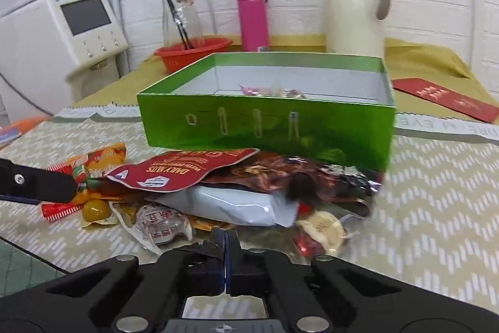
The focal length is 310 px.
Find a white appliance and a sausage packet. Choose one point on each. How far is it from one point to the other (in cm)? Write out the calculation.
White appliance: at (52, 52), depth: about 66.3 cm
Sausage packet: at (238, 207), depth: about 19.7 cm
Difference in the image plane: about 54.0 cm
Depth difference = 66.3 - 19.7 = 46.6 cm
Total distance = sqrt(difference in the image plane^2 + depth difference^2) = sqrt(54.0^2 + 46.6^2) = 71.3 cm
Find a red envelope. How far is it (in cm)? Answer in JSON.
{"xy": [419, 87], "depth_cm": 46.0}
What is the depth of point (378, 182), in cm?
22.7
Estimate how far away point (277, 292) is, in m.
0.072
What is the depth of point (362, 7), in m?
0.500
